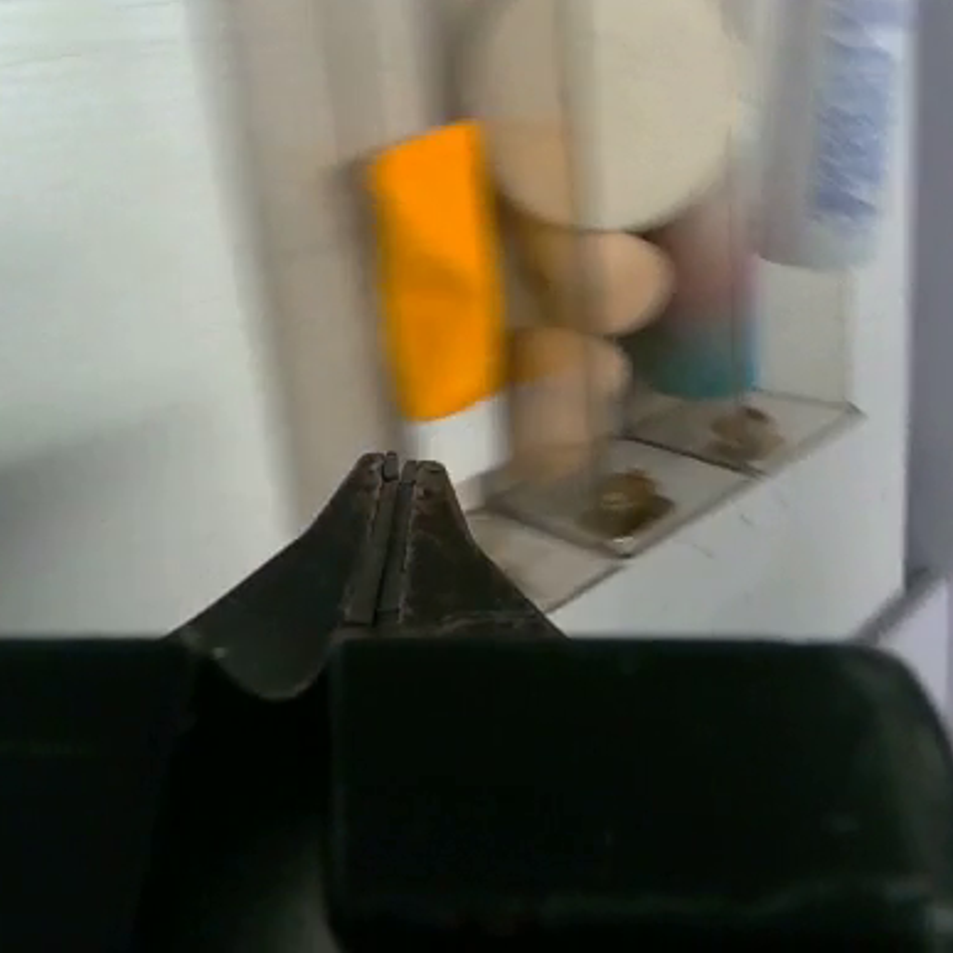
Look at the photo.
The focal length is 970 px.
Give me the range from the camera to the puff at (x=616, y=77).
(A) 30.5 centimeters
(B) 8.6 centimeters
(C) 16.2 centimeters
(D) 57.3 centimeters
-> (A)
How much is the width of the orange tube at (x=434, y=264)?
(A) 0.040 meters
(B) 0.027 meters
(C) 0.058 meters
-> (A)
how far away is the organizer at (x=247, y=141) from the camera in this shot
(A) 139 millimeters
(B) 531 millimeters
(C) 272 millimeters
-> (C)
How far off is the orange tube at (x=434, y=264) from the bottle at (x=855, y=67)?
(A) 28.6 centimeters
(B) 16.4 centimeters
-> (B)
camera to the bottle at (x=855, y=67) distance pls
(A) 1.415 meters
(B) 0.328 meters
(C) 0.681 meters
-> (B)
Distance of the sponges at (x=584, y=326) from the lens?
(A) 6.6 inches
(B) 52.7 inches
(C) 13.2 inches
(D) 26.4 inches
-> (C)
